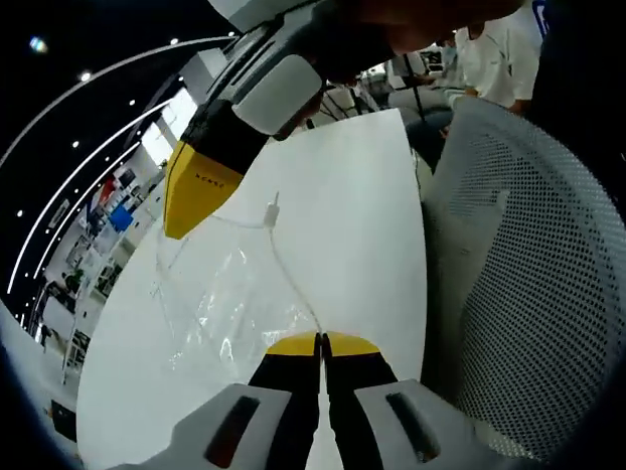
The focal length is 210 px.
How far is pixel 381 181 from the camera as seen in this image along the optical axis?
13.91 inches

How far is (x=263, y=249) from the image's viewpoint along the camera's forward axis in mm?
358

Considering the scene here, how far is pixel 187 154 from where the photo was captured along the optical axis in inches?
2.78

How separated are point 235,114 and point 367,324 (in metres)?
0.209

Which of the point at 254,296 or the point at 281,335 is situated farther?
the point at 254,296

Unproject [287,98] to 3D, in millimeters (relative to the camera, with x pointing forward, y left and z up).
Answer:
(65, 10, 49)

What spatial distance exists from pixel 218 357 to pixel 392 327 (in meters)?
0.226

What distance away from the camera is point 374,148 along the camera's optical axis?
451mm

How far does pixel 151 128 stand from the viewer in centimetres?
462.2

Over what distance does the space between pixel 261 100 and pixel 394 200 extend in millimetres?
285

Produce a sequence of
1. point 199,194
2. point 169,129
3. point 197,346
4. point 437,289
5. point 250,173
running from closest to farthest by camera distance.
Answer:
point 199,194 < point 437,289 < point 197,346 < point 250,173 < point 169,129

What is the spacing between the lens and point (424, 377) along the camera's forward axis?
0.143 metres

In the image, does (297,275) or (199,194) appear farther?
(297,275)

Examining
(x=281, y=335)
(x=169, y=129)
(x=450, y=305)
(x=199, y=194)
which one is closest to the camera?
(x=199, y=194)

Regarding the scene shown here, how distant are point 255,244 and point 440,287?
12.06 inches

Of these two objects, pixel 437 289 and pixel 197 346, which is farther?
pixel 197 346

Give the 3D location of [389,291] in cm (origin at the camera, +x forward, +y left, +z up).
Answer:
(21.6, -8.3, -6.1)

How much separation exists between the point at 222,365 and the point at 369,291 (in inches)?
8.43

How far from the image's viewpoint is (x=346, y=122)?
2.201 feet

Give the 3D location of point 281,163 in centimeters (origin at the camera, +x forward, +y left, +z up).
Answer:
(61.6, 9.6, 21.6)

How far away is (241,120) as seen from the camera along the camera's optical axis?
0.232 feet

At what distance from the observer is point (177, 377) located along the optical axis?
23.0cm

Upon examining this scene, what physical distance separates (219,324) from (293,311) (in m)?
0.126
